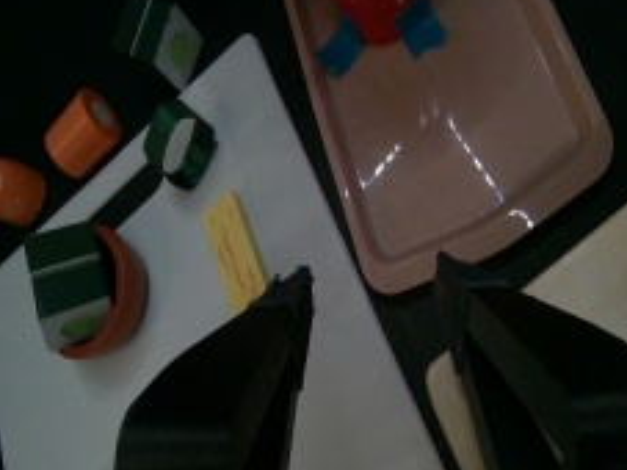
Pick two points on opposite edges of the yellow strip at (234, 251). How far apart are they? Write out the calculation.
Physical size ≈ 2.8 cm
Edge pixels: (216, 258), (256, 244)
Apparent size = √((256 − 216)² + (258 − 244)²) = 42 px
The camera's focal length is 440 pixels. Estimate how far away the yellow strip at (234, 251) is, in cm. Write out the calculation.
Depth = focal length × physical size ÷ apparent size = 440 × 2.8 ÷ 42 = 29.3 cm
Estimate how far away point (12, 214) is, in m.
0.34
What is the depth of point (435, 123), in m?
0.27
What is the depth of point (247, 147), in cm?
30.6
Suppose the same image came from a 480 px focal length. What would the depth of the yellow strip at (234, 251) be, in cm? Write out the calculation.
Depth = focal length × physical size ÷ apparent size = 480 × 2.8 ÷ 42 = 32.0 cm
